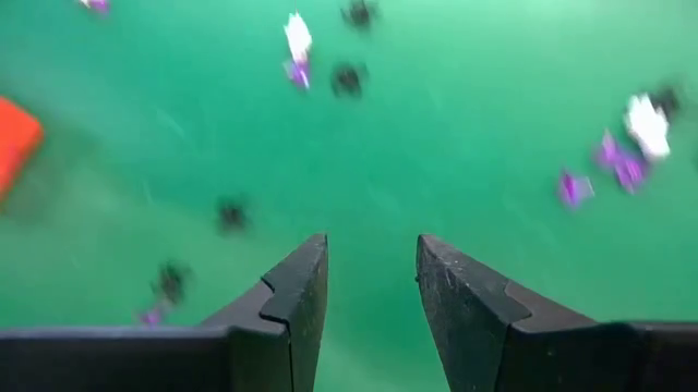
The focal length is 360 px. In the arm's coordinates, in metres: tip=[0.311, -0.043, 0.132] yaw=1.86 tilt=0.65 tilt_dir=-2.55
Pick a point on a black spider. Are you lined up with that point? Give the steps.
Black spider: pixel (347, 74)
Going straight down, the gripper lands at: (407, 272)
Gap right in the picture ≈ -0.042 m
Gap up in the picture ≈ 0.157 m
Picture right, in the arm's axes = (cos(yaw), sin(yaw)) = (cos(1.86), sin(1.86)) = (-0.285, 0.958)
Picture up, in the arm's axes = (-sin(yaw), cos(yaw)) = (-0.958, -0.285)
Move = gap right × picture right + gap up × picture up = -0.042 × (-0.285, 0.958) + 0.157 × (-0.958, -0.285) = (-0.138, -0.085) m
New position = tip + move = (0.311, -0.043) + (-0.138, -0.085) = (0.173, -0.128) m
Length of the move = √((-0.138)² + (-0.085)²) = 0.162 m
Lined up (within 0.02 m)? 0.162 ≥ 0.02, so no
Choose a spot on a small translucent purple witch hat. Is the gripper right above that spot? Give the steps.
Small translucent purple witch hat: pixel (575, 190)
Going straight down, the gripper lands at: (407, 272)
Gap right in the picture ≈ 0.114 m
Gap up in the picture ≈ 0.053 m
Picture right, in the arm's axes = (cos(yaw), sin(yaw)) = (cos(1.86), sin(1.86)) = (-0.285, 0.958)
Picture up, in the arm's axes = (-sin(yaw), cos(yaw)) = (-0.958, -0.285)
Move = gap right × picture right + gap up × picture up = 0.114 × (-0.285, 0.958) + 0.053 × (-0.958, -0.285) = (-0.083, 0.094) m
New position = tip + move = (0.311, -0.043) + (-0.083, 0.094) = (0.228, 0.051) m
Length of the move = √((-0.083)² + 0.094²) = 0.125 m
Lined up (within 0.02 m)? 0.125 ≥ 0.02, so no
